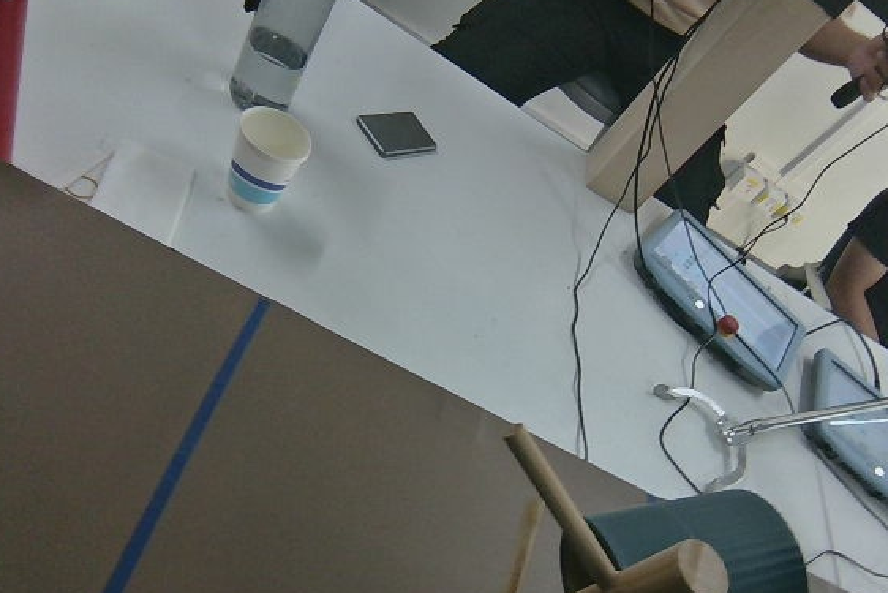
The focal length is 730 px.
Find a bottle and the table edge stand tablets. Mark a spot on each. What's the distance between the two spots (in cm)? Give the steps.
Bottle: at (280, 45), depth ≈ 78.4 cm
Table edge stand tablets: at (722, 302), depth ≈ 114.4 cm
Difference across the image ≈ 63.7 cm
Depth difference = 114.4 - 78.4 = 36.0 cm
Total distance = sqrt(difference across the image^2 + depth difference^2) = sqrt(63.7^2 + 36.0^2) = 73.2 cm
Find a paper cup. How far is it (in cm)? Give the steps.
Location: (269, 155)
Edges: (257, 213), (280, 109)
Apparent size = sqrt((280 - 257)^2 + (213 - 109)^2) = 107 px
True size ≈ 10.8 cm
Distance = focal length * true size / apparent size = 730 * 10.8 / 107 = 73.7 cm
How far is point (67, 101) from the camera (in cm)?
71.6
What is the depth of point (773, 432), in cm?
108.0
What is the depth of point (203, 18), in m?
0.887
